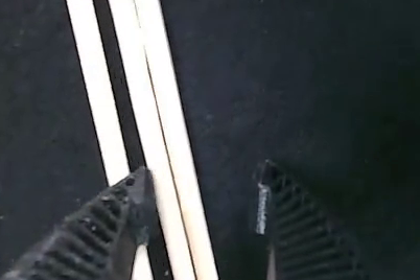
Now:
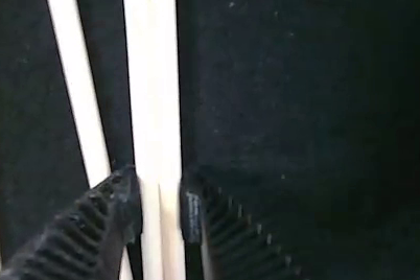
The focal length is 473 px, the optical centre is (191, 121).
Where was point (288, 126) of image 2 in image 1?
[278, 113]
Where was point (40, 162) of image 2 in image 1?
[32, 150]
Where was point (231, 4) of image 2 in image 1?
out of view
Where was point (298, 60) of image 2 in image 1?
[286, 46]
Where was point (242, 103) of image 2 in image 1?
[234, 90]
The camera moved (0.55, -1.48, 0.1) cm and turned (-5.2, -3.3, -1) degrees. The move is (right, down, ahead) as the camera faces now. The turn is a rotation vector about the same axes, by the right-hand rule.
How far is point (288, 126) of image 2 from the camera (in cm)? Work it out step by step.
Same point in image 1: (278, 113)
Lens distortion: small
Without the rotation = (278, 113) rotated by (5.2, 3.3, 1) degrees = (308, 71)
Parallax in y = 71 - 126 = -55 px
Pixels from centre = 71 - 121 = -50 px
Depth = (focal length · move down - pixels from centre · move ahead) / parallax = (473 · (-1.48) - (-50) · 0.1) / (-55) = (-700.04 - (-5)) / (-55) = -695.04 / (-55) = 12.6 cm
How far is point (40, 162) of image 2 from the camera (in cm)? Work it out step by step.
Same point in image 1: (32, 150)
Lens distortion: small
Without the rotation = (32, 150) rotated by (5.2, 3.3, 1) degrees = (62, 104)
Parallax in y = 104 - 162 = -58 px
Pixels from centre = 104 - 121 = -17 px
Depth = (focal length · move down - pixels from centre · move ahead) / parallax = (473 · (-1.48) - (-17) · 0.1) / (-58) = (-700.04 - (-1.7)) / (-58) = -698.34 / (-58) = 12.0 cm
